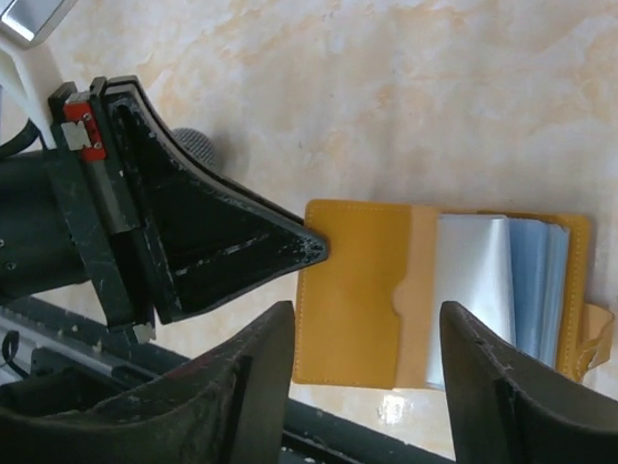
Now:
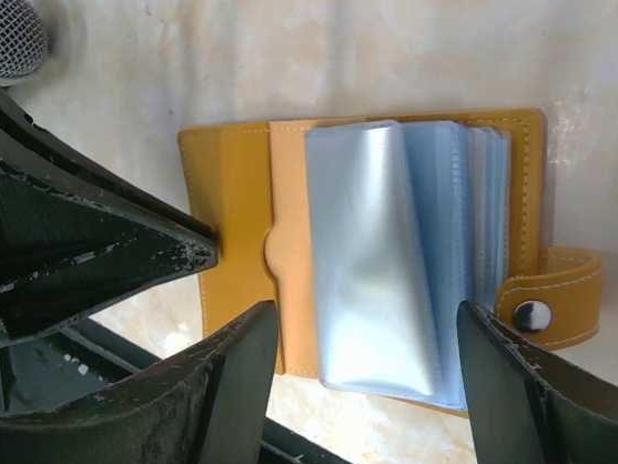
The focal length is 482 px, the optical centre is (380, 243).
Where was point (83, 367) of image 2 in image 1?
hidden
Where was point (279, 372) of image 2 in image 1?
[388, 386]
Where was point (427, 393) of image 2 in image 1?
hidden
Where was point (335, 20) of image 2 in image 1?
[437, 149]
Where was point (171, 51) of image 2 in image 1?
[316, 170]
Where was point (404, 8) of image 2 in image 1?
[483, 141]
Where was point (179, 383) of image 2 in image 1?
on the gripper
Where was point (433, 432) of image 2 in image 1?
hidden
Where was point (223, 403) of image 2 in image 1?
on the gripper
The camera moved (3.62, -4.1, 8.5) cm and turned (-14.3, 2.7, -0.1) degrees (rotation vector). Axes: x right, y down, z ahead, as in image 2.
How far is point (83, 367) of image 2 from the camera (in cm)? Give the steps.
In image 1: hidden, so can't triangulate
Depth ~ 31.2 cm
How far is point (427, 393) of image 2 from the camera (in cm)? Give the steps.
In image 1: hidden, so can't triangulate
Depth ~ 15.7 cm
